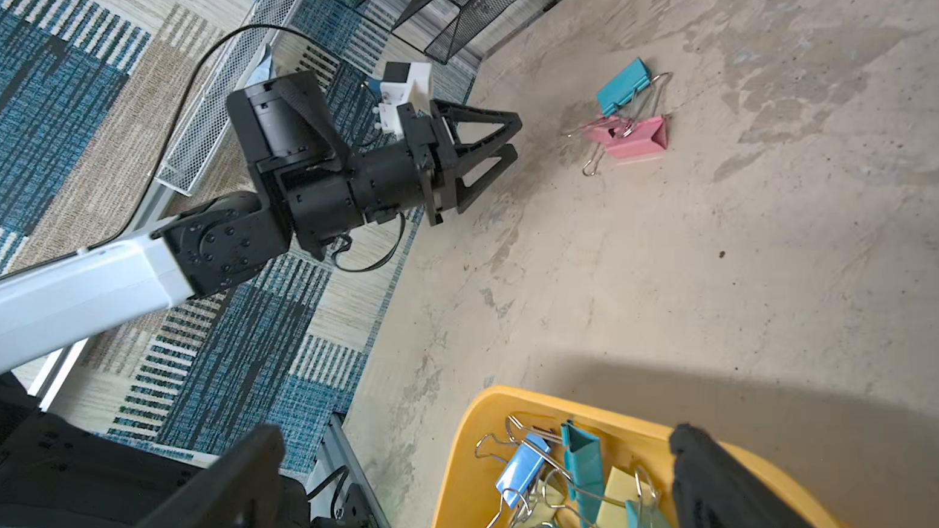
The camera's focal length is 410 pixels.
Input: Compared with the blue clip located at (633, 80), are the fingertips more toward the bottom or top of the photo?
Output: bottom
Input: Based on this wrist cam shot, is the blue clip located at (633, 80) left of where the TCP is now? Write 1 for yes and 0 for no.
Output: 0
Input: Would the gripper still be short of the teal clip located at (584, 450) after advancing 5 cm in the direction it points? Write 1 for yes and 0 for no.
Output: 1
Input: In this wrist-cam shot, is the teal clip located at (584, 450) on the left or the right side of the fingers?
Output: right
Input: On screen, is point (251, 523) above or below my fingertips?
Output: below
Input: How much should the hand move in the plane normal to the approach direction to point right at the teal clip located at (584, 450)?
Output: right 6.4 cm, down 13.3 cm
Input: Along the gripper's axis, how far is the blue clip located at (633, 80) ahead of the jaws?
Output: 34.0 cm
